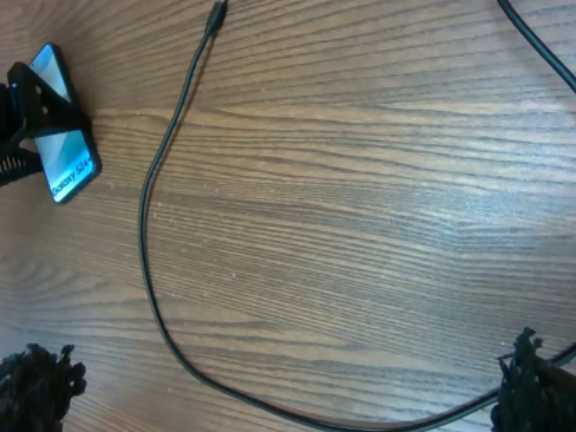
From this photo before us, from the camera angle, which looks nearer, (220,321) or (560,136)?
(560,136)

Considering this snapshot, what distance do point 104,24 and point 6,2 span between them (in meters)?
0.183

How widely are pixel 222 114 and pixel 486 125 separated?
200 millimetres

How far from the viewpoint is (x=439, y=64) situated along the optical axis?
0.921ft

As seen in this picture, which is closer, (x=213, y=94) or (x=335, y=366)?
(x=335, y=366)

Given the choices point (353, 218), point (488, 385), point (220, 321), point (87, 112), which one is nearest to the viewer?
point (488, 385)

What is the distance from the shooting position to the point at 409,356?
293mm

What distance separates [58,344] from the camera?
0.470 metres

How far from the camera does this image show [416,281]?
0.290m

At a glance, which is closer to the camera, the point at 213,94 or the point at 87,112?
the point at 213,94

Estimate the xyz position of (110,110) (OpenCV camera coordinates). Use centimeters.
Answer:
(-17.1, -10.2, 42.9)

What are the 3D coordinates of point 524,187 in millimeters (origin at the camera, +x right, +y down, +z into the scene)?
(137, -16, 259)

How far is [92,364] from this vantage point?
1.455ft

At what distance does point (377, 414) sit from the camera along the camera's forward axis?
0.303 metres

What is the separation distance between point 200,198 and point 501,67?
0.790 ft

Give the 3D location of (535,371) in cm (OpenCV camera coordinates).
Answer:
(4.6, 2.9, 8.4)

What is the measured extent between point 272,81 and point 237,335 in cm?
20.1

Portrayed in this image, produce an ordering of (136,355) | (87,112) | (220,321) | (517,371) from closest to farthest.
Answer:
(517,371)
(220,321)
(136,355)
(87,112)

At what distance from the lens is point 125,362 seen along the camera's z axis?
16.56 inches

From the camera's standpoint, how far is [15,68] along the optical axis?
37.9 centimetres

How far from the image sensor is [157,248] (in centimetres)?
40.0

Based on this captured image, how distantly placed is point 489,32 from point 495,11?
0.012 m

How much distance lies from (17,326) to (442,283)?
1.535 feet
